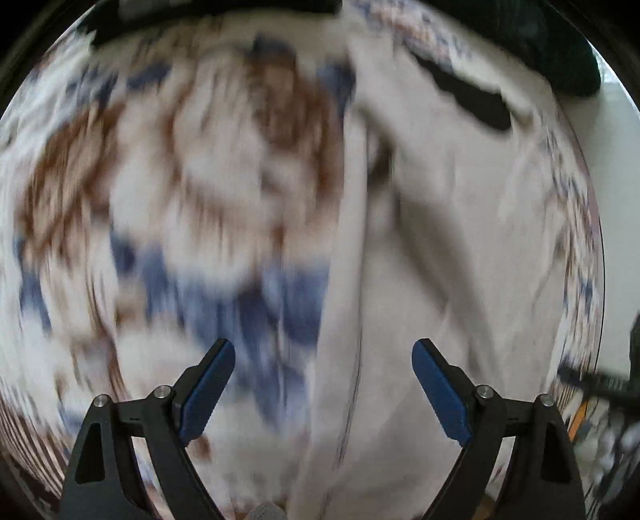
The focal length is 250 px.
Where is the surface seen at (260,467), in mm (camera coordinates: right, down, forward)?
(-41, 133, 117)

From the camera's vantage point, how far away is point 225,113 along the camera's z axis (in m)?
0.130

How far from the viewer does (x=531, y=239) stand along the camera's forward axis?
176mm

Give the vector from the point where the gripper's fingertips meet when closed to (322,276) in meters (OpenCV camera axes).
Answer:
(0.000, -0.030, 0.004)

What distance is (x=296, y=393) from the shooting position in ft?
0.416

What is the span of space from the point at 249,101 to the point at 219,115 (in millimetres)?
24

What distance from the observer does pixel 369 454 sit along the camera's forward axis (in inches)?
5.29

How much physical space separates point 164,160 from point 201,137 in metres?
0.027

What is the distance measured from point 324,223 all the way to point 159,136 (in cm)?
12.7

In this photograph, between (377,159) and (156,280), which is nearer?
(156,280)

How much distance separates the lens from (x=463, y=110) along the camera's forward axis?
0.561 ft

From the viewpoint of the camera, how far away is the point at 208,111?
0.127m

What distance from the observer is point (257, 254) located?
0.423ft

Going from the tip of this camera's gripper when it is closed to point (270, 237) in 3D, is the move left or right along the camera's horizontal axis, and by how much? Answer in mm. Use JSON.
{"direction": "left", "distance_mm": 28}

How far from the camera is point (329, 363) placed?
131mm

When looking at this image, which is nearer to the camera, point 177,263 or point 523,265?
point 177,263

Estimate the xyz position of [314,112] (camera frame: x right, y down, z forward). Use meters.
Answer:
(-0.005, -0.107, 0.145)

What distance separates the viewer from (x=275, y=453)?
0.396ft

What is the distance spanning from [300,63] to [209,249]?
0.164m

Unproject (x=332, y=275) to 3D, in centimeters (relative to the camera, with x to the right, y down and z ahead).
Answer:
(0.5, 0.5, 13.5)

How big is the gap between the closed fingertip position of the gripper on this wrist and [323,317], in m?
0.008

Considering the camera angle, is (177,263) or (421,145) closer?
(177,263)

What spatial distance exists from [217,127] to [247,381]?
157 mm

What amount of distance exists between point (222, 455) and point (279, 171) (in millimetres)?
185

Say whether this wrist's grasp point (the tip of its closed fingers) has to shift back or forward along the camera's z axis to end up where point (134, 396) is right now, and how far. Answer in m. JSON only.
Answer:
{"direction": "back", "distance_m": 0.032}
